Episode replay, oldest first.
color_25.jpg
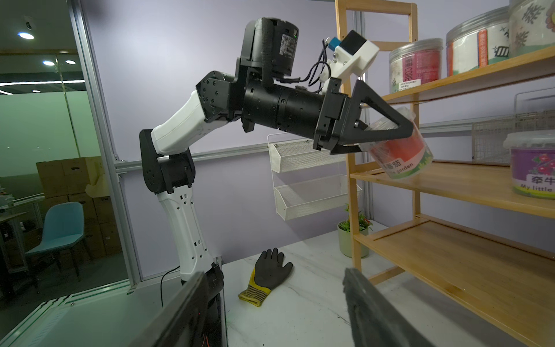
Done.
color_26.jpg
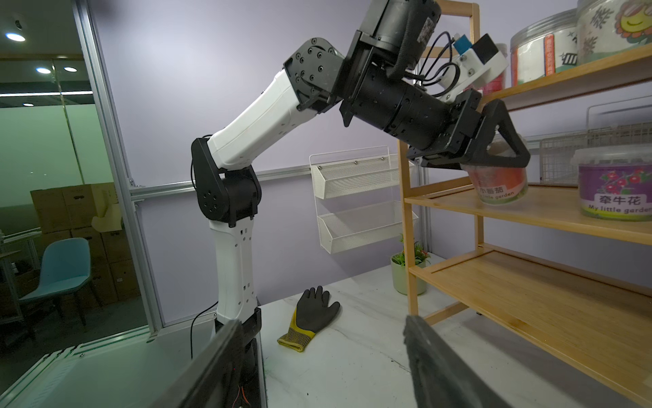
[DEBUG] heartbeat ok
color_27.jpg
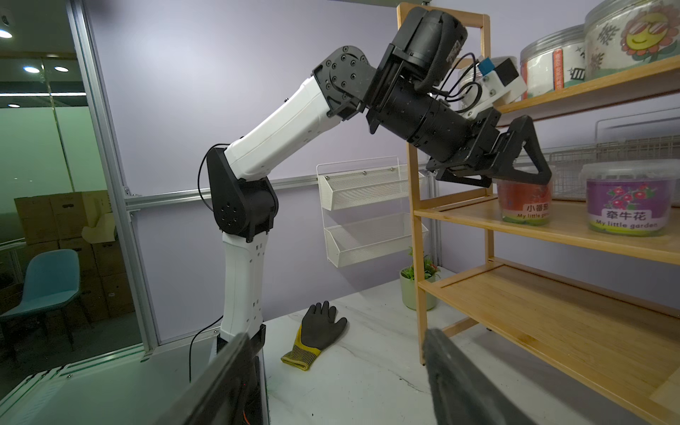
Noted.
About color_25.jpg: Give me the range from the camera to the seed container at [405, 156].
235 millimetres from the camera.
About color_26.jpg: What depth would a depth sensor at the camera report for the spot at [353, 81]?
Close to 264 millimetres.
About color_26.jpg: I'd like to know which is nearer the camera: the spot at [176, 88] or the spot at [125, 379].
Looks like the spot at [125, 379].
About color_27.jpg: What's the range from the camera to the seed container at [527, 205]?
Roughly 311 millimetres from the viewpoint.
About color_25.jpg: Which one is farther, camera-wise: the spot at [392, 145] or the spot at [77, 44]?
The spot at [77, 44], it's more distant.
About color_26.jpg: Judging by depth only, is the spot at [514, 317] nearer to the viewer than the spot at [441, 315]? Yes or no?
yes
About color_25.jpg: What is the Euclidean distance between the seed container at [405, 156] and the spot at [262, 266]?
Estimated: 573 millimetres.
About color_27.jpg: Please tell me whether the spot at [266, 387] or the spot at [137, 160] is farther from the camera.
My answer is the spot at [137, 160].
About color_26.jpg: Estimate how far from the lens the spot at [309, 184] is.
Close to 821 millimetres.
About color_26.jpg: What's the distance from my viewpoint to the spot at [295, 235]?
826 millimetres, roughly.
